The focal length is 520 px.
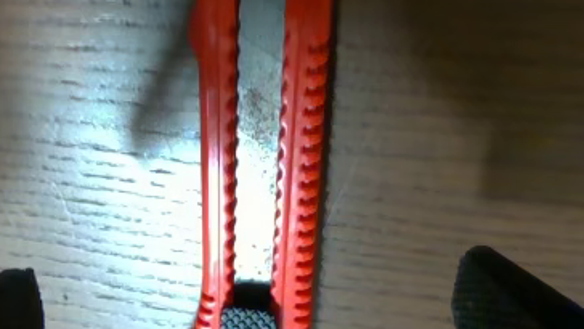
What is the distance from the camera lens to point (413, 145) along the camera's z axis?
11.2 cm

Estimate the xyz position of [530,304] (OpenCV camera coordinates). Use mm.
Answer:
(33, 19, 80)

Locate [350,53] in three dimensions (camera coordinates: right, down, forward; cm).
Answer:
(1.1, -2.2, 10.3)

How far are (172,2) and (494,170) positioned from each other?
7.5 cm

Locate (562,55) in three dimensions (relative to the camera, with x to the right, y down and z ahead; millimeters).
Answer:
(50, -21, 102)

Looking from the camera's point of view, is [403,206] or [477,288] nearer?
[477,288]

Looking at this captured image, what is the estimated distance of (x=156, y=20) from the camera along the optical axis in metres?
0.102

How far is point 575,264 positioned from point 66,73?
0.120 metres

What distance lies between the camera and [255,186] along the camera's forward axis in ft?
0.366

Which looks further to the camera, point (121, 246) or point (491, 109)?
point (121, 246)

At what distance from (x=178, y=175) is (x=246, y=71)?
0.034 m

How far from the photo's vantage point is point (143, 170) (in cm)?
11.9

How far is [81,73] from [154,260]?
52mm

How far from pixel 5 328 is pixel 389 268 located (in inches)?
3.28

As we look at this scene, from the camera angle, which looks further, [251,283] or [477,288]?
[251,283]

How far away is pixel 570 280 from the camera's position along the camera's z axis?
127 mm

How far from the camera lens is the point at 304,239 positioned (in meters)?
0.115

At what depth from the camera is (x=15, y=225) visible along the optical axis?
129 mm

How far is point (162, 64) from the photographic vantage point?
0.107 metres

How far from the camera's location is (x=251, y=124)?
0.105m

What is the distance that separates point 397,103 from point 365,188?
0.069 feet
